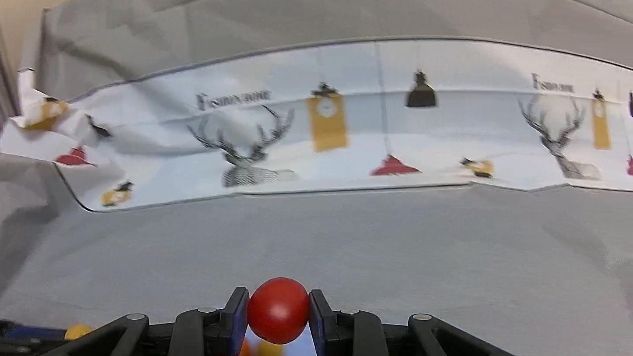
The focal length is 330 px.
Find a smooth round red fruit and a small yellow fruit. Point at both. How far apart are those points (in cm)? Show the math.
Smooth round red fruit: at (278, 308), depth ≈ 13.3 cm
Small yellow fruit: at (269, 354), depth ≈ 27.1 cm
Gap across the image ≈ 8.1 cm
Depth gap = 27.1 - 13.3 = 13.8 cm
Straight-line distance = √(gap across the image² + depth gap²) = √(8.1² + 13.8²) = 16.0 cm
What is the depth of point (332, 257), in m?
0.378
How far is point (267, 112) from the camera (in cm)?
55.0
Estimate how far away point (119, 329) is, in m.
0.085
